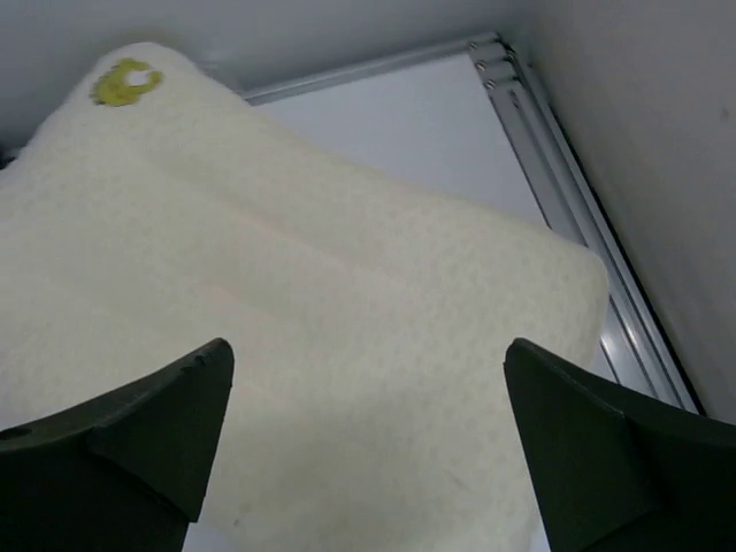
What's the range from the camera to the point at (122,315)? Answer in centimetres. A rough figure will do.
37 cm.
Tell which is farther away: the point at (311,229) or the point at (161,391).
The point at (311,229).
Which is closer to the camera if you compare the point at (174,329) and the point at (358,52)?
The point at (174,329).
